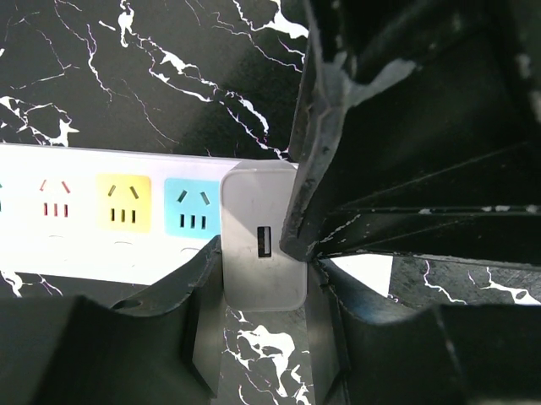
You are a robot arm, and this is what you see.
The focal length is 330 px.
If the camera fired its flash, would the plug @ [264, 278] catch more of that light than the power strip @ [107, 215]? Yes.
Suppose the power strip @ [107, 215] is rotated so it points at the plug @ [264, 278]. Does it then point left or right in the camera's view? Right.
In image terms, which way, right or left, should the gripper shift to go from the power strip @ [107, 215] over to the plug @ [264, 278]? Right.
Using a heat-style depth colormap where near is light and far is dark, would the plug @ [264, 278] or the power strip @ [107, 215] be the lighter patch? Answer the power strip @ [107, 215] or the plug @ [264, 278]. The plug.
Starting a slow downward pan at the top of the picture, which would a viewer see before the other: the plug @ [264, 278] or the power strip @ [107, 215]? The power strip.
